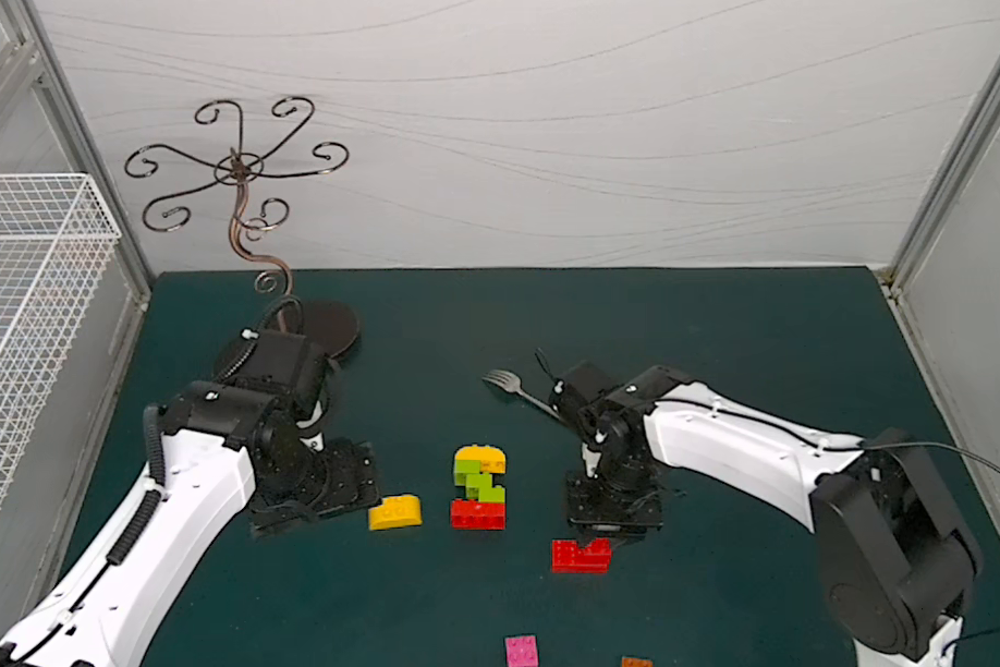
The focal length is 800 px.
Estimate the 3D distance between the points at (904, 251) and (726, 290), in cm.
27.6
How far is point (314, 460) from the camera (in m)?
0.702
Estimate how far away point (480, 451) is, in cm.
100.2
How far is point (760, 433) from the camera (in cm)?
61.0
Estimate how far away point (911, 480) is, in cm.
53.8
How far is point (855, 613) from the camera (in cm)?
54.1
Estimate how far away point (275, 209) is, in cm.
84.7
